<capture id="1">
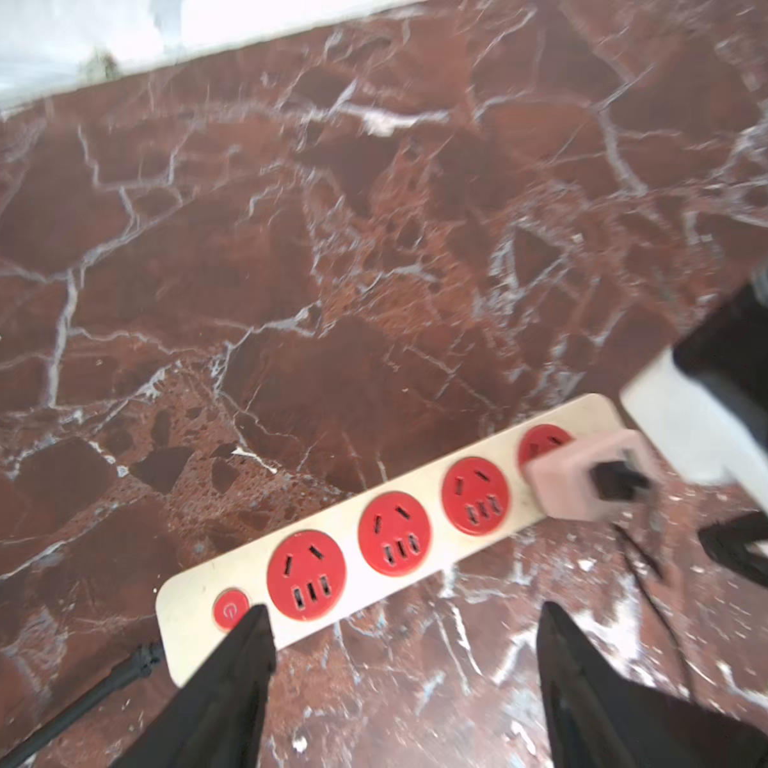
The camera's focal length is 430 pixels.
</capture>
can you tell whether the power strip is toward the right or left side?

left

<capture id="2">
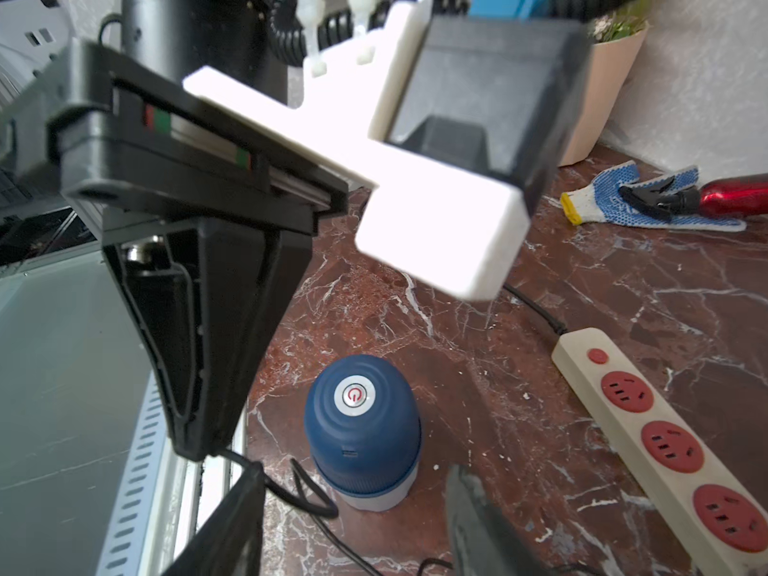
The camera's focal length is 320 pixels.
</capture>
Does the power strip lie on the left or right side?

right

